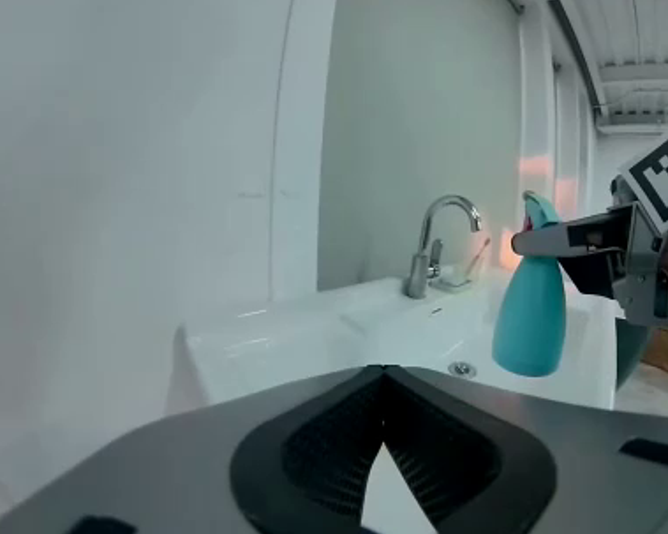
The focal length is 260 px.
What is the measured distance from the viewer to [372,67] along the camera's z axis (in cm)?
67.1

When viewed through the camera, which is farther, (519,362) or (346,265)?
(346,265)

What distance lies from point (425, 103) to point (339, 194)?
1.721ft

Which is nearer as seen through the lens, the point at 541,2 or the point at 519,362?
the point at 519,362

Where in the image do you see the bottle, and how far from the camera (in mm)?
(527, 319), 214 mm

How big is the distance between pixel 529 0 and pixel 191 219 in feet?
8.47

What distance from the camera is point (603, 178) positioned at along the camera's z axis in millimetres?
2898

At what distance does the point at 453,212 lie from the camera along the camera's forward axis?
1038 mm

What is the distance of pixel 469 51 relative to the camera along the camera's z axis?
919 mm

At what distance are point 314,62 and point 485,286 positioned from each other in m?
0.79

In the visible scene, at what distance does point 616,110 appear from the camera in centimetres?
246.3

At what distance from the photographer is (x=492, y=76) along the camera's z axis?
1.07 meters

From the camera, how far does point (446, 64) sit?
844 mm

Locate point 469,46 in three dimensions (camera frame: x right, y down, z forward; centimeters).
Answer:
(62.5, -106.1, 90.9)

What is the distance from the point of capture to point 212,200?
16.13 inches

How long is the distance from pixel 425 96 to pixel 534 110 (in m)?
1.22

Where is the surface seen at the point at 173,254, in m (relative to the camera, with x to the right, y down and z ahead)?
(-0.251, -0.014, 0.397)

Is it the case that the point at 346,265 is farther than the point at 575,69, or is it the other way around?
the point at 575,69
